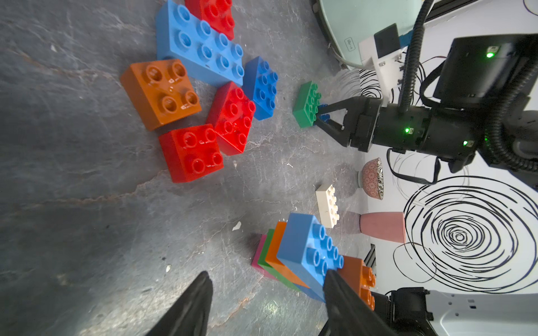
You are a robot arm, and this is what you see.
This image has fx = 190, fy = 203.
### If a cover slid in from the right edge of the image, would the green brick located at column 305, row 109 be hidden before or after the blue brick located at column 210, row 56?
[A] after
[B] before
[B]

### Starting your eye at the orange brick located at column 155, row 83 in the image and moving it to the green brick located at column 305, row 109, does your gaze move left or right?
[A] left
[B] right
[B]

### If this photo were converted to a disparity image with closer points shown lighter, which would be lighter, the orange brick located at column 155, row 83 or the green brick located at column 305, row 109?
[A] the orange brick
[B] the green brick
[A]

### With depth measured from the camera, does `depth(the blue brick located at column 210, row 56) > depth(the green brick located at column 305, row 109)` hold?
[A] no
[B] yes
[A]

